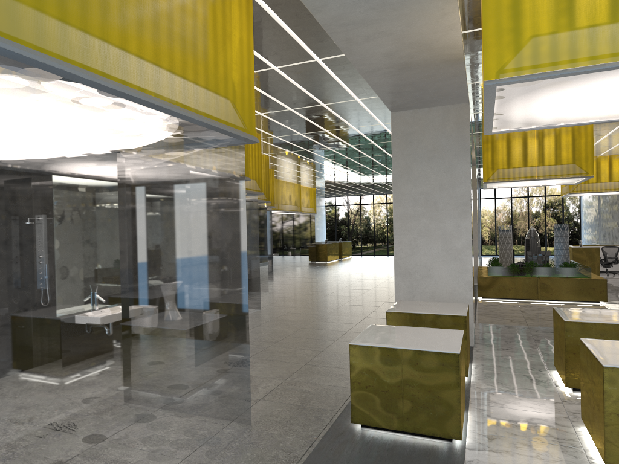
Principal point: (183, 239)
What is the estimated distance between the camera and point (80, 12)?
3980 millimetres

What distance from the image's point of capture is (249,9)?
273 inches

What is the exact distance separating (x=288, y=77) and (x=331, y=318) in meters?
7.55

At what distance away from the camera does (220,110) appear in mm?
6094

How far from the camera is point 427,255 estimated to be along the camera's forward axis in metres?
11.8

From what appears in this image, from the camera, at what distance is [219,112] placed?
19.9 ft

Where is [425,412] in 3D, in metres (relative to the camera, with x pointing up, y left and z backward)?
(-2.13, -2.95, -6.33)

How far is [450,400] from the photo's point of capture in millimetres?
6190

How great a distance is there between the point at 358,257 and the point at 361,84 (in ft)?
128

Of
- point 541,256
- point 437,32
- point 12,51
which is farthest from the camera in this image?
point 541,256

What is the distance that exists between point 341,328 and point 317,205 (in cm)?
3722

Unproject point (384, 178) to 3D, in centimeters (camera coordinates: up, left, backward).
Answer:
(401, -1309, -3373)

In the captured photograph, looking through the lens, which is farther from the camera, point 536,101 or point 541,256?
point 541,256

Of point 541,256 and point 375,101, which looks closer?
point 375,101

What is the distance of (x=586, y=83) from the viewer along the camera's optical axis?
5493mm

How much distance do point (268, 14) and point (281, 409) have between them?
5898mm

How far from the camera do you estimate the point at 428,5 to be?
20.7 ft

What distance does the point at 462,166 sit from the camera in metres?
11.4

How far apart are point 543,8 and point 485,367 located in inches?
268

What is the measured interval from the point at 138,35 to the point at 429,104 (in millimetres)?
9011

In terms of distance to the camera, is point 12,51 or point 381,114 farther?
point 381,114

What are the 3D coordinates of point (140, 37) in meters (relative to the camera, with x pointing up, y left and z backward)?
(1.84, 0.39, -4.68)

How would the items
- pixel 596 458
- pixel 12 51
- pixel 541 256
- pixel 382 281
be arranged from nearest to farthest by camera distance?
pixel 12 51, pixel 596 458, pixel 541 256, pixel 382 281
